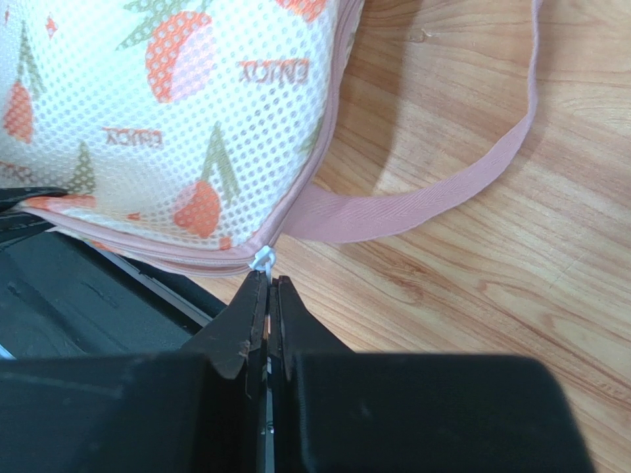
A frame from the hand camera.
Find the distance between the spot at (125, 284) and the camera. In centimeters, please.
24.2 centimeters
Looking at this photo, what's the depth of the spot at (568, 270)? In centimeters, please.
15.6 centimeters
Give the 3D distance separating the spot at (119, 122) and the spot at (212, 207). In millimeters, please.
44 millimeters
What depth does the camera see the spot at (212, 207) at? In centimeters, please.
14.0 centimeters
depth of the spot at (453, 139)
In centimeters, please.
16.0 centimeters
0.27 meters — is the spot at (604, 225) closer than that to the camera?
yep
